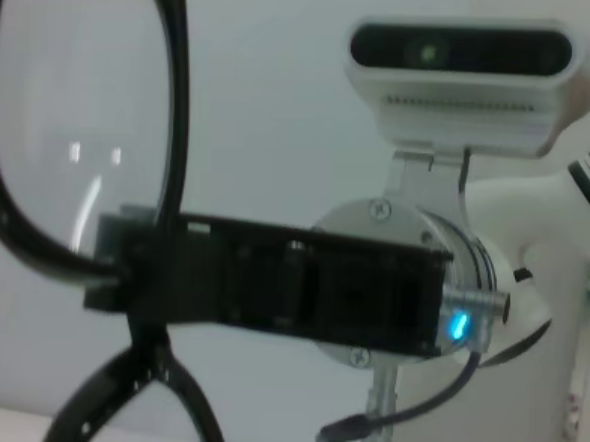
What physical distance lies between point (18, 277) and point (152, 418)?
6.65 inches

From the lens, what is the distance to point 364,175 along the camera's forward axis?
2.491 feet

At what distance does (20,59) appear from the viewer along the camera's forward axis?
80.1 centimetres

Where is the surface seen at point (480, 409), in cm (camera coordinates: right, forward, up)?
(35.6, 174.9, -36.2)

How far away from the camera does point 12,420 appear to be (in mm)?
774

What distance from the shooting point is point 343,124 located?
0.76 metres

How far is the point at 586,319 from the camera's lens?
180.1 cm

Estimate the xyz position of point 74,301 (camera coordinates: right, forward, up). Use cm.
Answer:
(-18.9, 79.7, -6.9)

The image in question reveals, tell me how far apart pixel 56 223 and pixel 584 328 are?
1284 mm

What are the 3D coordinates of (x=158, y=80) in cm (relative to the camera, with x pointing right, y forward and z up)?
(-11.5, 78.3, 12.0)

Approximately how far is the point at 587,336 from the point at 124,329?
1238 mm

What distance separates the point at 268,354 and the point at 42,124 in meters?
0.28

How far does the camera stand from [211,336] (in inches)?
30.64

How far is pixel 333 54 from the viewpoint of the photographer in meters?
0.77

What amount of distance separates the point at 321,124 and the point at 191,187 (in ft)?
0.40

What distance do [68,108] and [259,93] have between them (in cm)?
16.6

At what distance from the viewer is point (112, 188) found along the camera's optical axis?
2.594ft

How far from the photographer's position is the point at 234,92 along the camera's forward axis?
2.545ft
